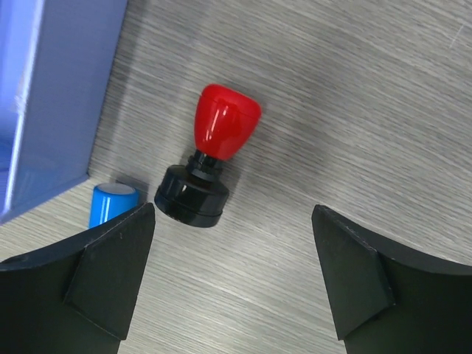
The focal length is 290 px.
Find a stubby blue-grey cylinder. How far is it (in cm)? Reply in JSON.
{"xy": [112, 198], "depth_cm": 17.1}
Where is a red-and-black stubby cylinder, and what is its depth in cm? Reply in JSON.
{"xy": [190, 195], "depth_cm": 15.4}
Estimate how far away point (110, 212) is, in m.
0.17
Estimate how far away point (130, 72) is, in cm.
17.8
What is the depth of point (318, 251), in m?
0.14
